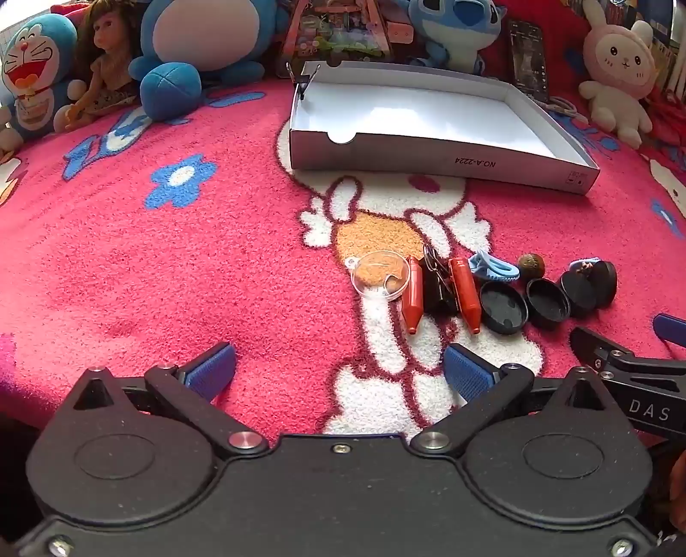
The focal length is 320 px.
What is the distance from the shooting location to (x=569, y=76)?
0.427 metres

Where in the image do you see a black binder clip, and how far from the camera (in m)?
[435,279], 0.162 m

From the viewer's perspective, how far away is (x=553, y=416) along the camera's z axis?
5.8 cm

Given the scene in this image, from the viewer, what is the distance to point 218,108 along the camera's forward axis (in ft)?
1.063

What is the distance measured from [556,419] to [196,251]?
198 mm

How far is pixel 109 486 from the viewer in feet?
0.119

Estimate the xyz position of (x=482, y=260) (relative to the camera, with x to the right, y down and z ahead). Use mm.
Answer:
(80, -5, 170)

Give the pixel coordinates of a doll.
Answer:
(105, 64)

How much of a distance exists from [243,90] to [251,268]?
31.5 centimetres

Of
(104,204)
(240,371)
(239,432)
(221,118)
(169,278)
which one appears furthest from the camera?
(221,118)

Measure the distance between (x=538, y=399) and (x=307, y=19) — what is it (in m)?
0.495

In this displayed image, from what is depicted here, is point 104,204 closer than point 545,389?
No

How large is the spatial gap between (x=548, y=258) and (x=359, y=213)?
0.472ft

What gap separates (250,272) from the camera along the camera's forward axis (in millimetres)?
178

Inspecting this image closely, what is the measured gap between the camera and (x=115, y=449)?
0.047m

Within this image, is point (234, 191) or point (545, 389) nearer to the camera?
point (545, 389)

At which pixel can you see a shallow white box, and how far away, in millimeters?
(433,165), 237 millimeters

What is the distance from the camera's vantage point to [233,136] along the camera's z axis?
0.906ft

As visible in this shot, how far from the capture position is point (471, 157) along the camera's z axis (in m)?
0.229

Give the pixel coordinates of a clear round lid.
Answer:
(380, 274)

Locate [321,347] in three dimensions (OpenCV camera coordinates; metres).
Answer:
(-0.009, 0.037, 0.150)
